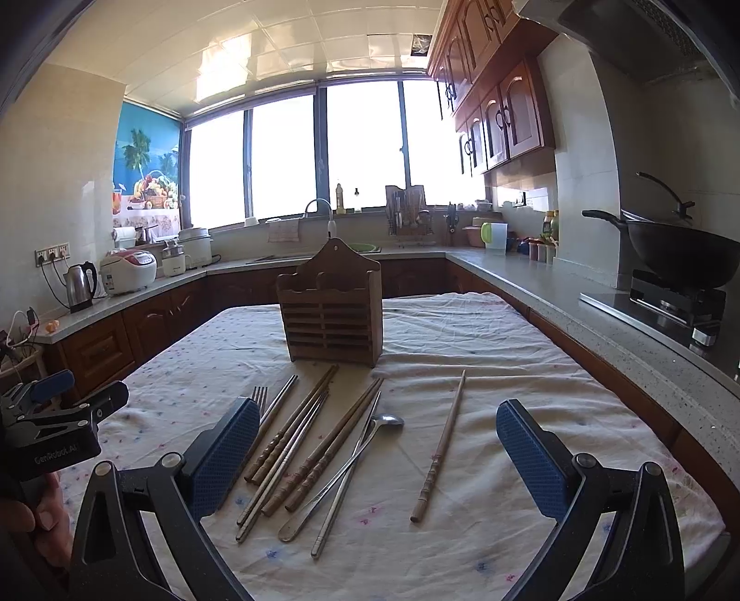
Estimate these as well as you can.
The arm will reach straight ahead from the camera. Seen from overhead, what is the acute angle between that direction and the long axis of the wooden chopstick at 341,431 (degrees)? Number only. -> 53
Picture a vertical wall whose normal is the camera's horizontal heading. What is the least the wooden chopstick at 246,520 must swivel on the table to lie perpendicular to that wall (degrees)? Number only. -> 12
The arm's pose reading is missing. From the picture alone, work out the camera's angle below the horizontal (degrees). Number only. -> 15
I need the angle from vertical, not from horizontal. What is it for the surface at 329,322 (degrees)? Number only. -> 0
